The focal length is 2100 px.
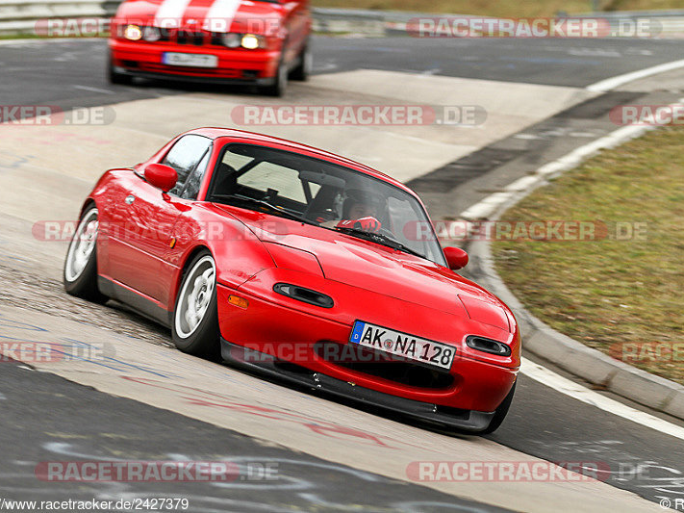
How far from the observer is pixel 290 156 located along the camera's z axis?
508 inches

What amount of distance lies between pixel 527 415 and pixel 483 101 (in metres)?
24.4

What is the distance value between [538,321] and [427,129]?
52.9 ft

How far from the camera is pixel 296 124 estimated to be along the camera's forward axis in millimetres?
29739

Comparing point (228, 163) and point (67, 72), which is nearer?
point (228, 163)

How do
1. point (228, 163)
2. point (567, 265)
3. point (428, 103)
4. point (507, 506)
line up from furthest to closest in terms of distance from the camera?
point (428, 103) > point (567, 265) > point (228, 163) > point (507, 506)

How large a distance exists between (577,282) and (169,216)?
6558 mm

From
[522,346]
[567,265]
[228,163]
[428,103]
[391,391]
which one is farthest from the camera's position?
[428,103]

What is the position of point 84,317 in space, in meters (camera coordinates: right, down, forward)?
(-1.53, 0.36, 12.43)

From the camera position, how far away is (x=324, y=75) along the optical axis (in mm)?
39690

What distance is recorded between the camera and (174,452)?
695 cm

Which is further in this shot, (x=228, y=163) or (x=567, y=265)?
(x=567, y=265)

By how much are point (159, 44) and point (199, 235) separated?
771 inches

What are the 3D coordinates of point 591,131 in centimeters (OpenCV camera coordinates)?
(385, -193, 3241)

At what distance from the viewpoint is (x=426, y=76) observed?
4058cm

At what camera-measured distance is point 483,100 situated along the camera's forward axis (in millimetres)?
36329

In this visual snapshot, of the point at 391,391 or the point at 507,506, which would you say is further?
the point at 391,391

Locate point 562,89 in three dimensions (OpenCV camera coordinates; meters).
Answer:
(4.13, -3.12, 39.32)

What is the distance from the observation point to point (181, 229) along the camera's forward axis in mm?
11811

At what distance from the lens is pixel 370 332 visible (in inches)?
396

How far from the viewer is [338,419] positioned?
30.3 feet

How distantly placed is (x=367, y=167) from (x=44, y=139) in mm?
12010

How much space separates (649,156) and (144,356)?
18968mm
